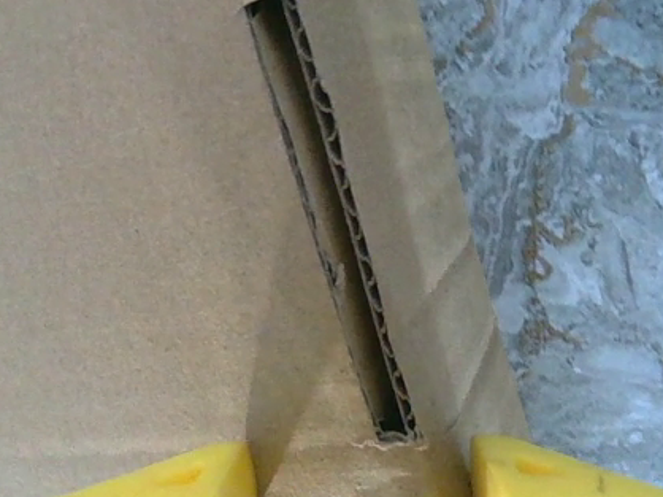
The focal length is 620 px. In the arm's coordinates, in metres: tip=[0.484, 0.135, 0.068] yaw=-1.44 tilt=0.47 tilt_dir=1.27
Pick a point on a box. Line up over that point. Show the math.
Box: at (113, 61)
Going straight down, the gripper lands at: (357, 468)
Error right in the image ~ -0.034 m
Error up in the image ~ 0.061 m
Image right, in the arm's axes = (cos(yaw), sin(yaw)) = (cos(-1.44), sin(-1.44)) = (0.130, -0.991)
Image up, in the arm's axes = (-sin(yaw), cos(yaw)) = (0.991, 0.130)
Move = error right * image right + error up * image up = -0.034 * (0.130, -0.991) + 0.061 * (0.991, 0.130) = (0.056, 0.042) m
New position = tip + move = (0.484, 0.135) + (0.056, 0.042) = (0.540, 0.177) m
Length of the move = sqrt(0.056**2 + 0.042**2) = 0.070 m
Lined up before the move (within 0.02 m)? 0.070 >= 0.02, so no
